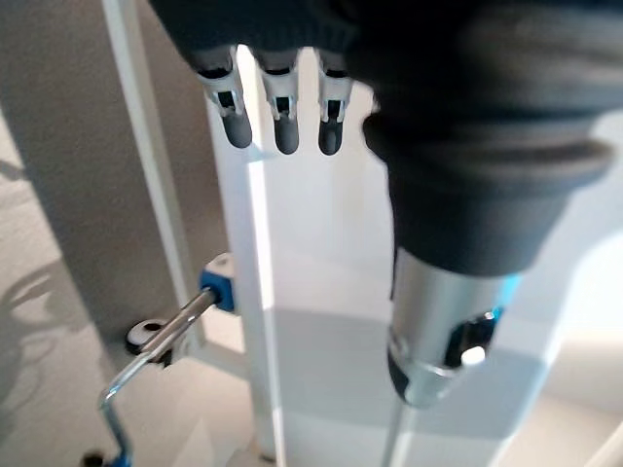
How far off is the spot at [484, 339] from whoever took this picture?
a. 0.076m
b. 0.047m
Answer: a
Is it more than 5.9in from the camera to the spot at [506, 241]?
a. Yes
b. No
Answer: b
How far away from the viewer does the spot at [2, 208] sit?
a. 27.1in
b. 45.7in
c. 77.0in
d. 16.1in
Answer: d
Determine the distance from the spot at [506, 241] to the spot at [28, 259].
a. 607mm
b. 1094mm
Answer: a
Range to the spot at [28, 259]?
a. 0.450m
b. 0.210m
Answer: a
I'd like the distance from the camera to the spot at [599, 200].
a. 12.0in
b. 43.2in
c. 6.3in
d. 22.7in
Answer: c
